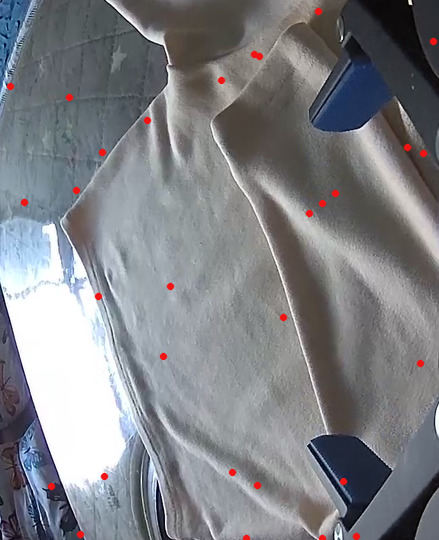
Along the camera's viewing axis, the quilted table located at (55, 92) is forty-three centimetres out.
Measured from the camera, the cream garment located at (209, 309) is twenty-seven centimetres away.
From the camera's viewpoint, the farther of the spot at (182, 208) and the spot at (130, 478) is the spot at (130, 478).
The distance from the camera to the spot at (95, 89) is thirty-seven centimetres.
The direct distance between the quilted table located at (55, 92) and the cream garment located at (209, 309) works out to thirty centimetres.
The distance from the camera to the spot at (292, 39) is nineteen centimetres.
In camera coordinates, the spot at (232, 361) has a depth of twenty-six centimetres.
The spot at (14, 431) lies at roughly one hundred seventy-five centimetres from the camera.
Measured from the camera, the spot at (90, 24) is thirty-seven centimetres away.
